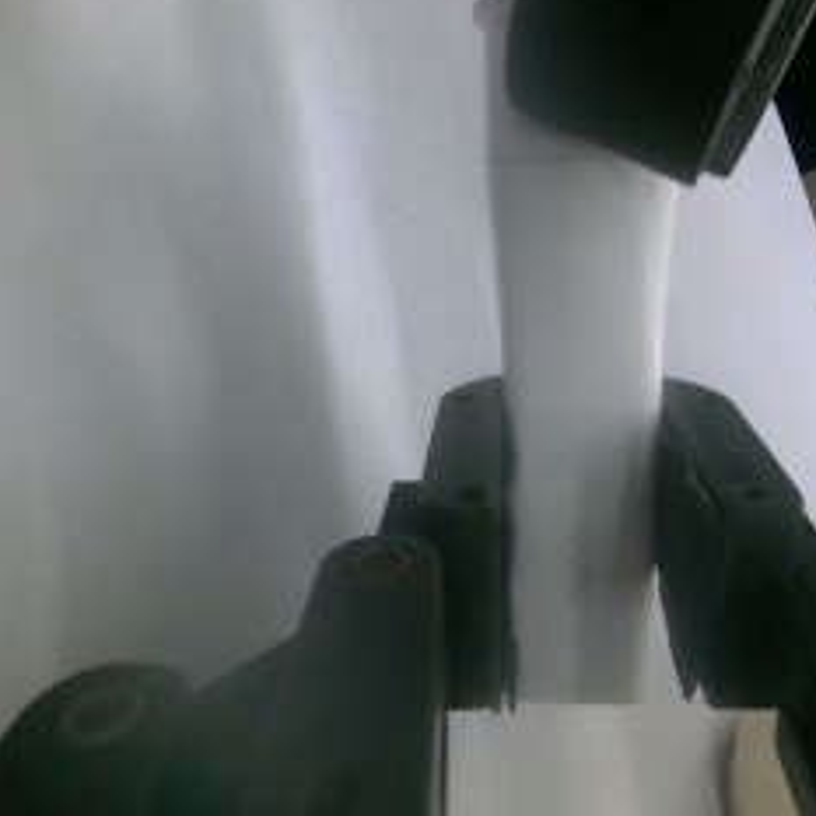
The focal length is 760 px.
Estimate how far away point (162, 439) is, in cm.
10.3
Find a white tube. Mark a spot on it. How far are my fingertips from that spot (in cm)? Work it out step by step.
Where the fingertips would meet: pixel (573, 439), depth ≈ 11.2 cm
White tube: pixel (579, 204), depth ≈ 8.0 cm
Forward = object depth − fingertip depth = 8.0 − 11.2 = -3.2 cm
Right of the fingertips ≈ -0.2 cm
Down from the fingertips ≈ -2.6 cm
Total distance = √(forward² + right² + down²) = √((-3.2)² + (-0.2)² + (-2.6)²) = 4.1 cm
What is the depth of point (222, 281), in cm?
11.9
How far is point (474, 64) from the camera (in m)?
0.208
